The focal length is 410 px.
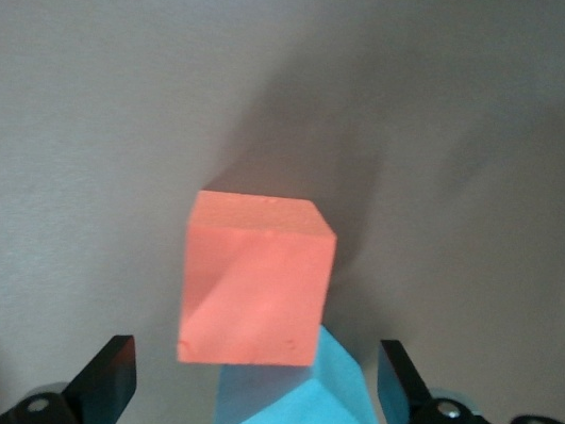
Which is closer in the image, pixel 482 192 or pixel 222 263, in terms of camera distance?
pixel 222 263

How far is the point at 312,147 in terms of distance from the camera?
0.212 meters

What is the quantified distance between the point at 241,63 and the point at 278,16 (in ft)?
0.092

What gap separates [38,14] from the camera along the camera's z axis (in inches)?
7.14

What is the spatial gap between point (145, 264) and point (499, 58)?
8.47 inches

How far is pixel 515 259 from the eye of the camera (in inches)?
9.73

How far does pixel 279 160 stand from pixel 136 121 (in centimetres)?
7.3

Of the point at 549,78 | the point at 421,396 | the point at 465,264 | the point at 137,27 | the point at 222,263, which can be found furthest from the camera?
the point at 465,264

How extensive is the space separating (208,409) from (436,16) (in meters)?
0.256

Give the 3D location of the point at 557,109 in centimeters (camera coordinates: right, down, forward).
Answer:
(14.9, -5.6, 22.1)

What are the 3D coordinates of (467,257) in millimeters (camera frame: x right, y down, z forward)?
(109, 27, 243)

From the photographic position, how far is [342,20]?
0.643ft

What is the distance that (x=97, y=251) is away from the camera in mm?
218

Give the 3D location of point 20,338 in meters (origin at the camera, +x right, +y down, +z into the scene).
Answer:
(-0.145, 0.070, 0.228)

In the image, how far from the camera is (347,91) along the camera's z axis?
0.675 ft

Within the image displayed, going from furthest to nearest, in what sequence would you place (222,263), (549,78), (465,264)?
(465,264) → (549,78) → (222,263)

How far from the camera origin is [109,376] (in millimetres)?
129

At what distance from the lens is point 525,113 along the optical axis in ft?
0.721

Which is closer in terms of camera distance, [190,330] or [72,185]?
[190,330]

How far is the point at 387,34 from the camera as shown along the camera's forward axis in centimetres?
20.0

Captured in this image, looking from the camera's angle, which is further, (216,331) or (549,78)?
(549,78)

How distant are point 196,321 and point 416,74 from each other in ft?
0.521

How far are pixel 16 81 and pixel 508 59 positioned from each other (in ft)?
0.793
